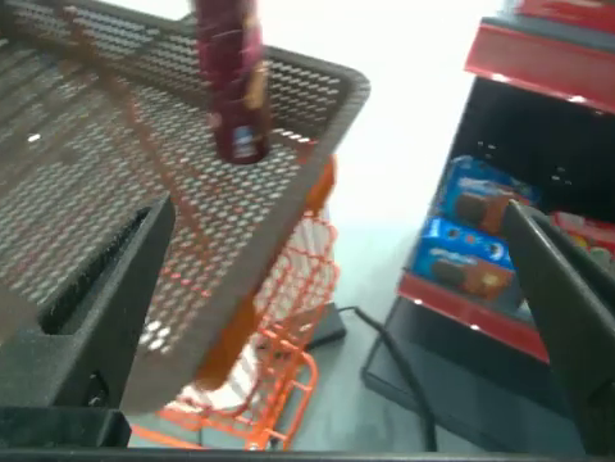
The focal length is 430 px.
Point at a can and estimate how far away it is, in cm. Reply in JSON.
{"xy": [229, 77], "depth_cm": 34.7}
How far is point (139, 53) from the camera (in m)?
0.484
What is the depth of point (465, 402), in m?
0.960
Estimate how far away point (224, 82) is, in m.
0.351
